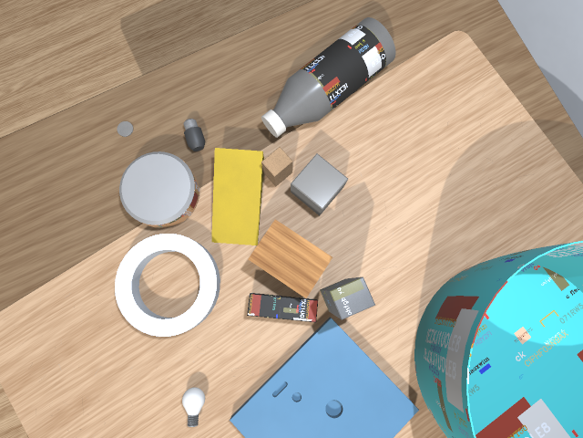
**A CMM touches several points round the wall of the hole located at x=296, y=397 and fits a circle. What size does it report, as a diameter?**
Around 0.4 inches

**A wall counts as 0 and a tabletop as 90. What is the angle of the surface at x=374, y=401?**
Around 90°

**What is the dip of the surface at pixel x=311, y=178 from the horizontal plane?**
Around 0°

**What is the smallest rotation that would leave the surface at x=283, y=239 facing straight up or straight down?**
Around 0°

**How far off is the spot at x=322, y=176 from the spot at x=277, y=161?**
Around 2.1 inches

